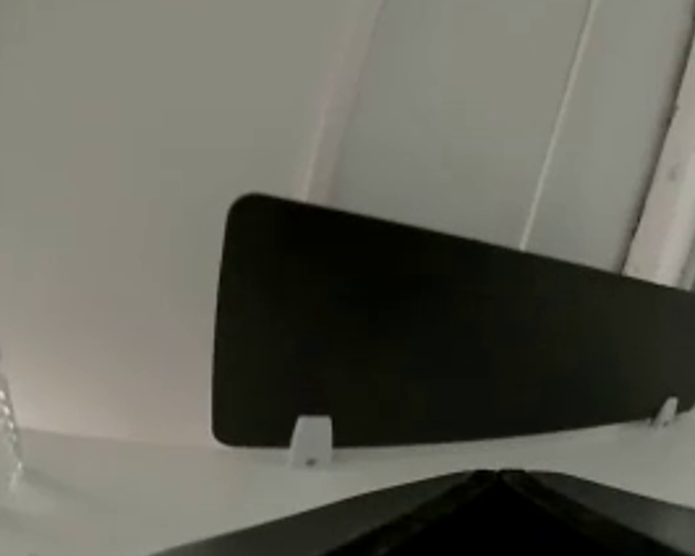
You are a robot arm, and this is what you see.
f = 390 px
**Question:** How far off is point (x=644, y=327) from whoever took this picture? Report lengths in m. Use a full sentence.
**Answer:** The camera sees point (x=644, y=327) at a depth of 0.442m.

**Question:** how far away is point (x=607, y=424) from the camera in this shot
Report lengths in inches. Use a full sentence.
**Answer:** From where the picture was taken, point (x=607, y=424) is about 19.4in away.

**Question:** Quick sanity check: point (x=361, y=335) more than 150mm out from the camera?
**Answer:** Yes.

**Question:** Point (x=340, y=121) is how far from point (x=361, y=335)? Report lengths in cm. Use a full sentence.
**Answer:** Point (x=340, y=121) lies at a distance from point (x=361, y=335) of about 22.8cm.

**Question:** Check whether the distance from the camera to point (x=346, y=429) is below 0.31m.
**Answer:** No.

